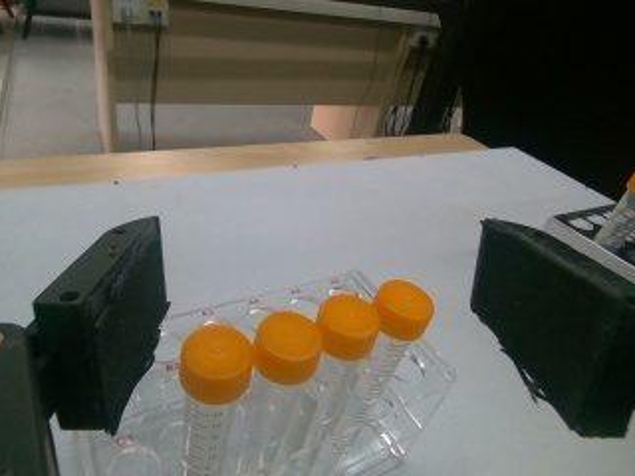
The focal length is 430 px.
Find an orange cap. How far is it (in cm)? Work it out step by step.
Pixel: (215, 365)
Endpoints: (212, 404), (220, 327)
Apparent size = √((220 - 212)² + (404 - 327)²) = 77 px
Physical size ≈ 2.1 cm
Distance from the camera = focal length · physical size / apparent size = 430 · 2.1 / 77 = 11.7 cm
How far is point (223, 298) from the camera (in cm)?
31.3
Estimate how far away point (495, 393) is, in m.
0.280
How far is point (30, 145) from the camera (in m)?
1.884
